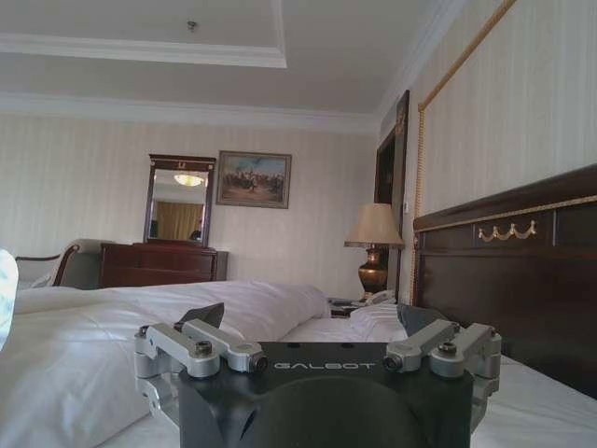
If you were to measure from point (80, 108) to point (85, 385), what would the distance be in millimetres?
4313

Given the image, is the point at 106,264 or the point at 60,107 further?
the point at 60,107

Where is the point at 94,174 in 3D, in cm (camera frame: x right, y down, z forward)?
(-220.8, -58.3, 401.7)

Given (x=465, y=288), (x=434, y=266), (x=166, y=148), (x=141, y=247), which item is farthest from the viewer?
(x=166, y=148)

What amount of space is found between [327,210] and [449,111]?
2.083 metres

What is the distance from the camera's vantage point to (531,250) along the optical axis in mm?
1087

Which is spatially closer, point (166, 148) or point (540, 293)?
point (540, 293)

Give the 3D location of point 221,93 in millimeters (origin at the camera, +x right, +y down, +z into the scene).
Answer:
(-740, -1350, 3702)

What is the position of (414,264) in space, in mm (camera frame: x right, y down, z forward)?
(760, 240, 2315)

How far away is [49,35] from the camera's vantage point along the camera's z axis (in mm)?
3014

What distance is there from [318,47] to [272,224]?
1831 mm

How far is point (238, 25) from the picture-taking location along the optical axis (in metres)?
2.726

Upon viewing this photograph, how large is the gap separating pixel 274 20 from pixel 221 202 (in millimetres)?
1921

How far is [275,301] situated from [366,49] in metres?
2.177

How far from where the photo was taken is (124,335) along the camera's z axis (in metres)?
0.768

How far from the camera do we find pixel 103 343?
28.23 inches

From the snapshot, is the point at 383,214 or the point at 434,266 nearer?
the point at 434,266

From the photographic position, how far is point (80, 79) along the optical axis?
3.577 meters

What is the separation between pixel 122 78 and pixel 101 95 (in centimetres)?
63.2

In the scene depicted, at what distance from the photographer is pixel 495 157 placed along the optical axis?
1414mm

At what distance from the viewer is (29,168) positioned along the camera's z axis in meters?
4.030

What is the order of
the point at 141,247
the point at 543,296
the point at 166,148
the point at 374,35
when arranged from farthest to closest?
the point at 166,148 > the point at 141,247 > the point at 374,35 > the point at 543,296

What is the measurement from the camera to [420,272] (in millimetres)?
2077
